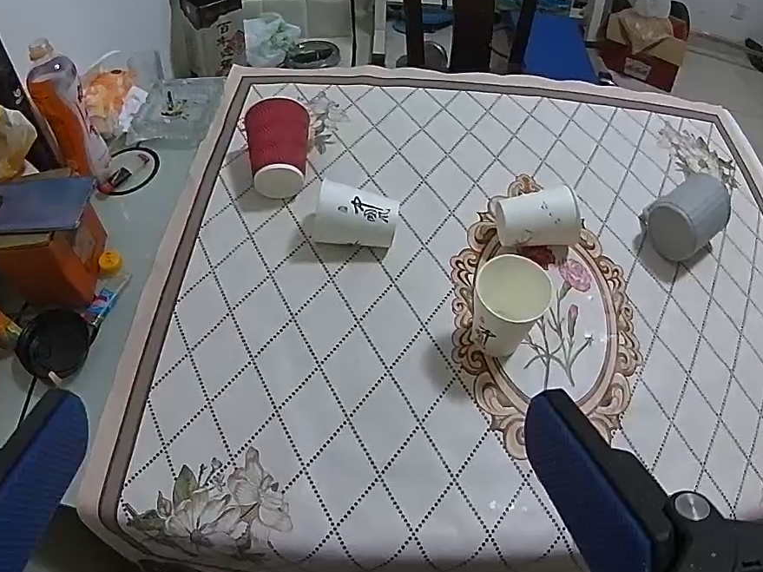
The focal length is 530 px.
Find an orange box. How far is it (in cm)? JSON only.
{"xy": [38, 246], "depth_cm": 50.4}
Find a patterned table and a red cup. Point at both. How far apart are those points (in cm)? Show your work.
Patterned table: at (299, 341), depth ≈ 54.2 cm
Red cup: at (278, 147), depth ≈ 64.6 cm
Difference across the image ≈ 21.8 cm
Depth difference = 64.6 − 54.2 = 10.4 cm
Straight-line distance = √(difference across the image² + depth difference²) = √(21.8² + 10.4²) = 24.2 cm
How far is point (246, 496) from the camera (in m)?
0.440
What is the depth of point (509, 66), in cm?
144.8
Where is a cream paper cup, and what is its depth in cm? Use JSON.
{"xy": [510, 303], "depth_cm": 46.6}
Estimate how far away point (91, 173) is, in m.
0.697
